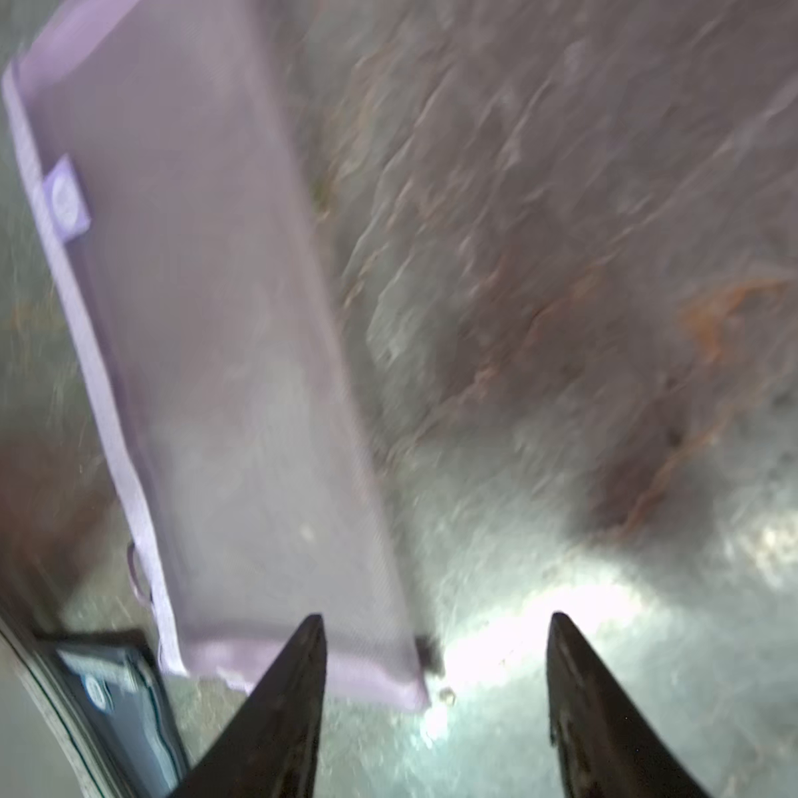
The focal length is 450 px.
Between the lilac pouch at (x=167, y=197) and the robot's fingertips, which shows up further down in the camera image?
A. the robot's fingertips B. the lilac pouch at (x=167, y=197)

A. the robot's fingertips

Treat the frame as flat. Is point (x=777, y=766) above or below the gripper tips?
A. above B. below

B. below

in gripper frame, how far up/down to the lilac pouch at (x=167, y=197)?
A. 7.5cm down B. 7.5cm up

B. 7.5cm up

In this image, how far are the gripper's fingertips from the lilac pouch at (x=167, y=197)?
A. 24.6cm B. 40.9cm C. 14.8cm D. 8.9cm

C. 14.8cm

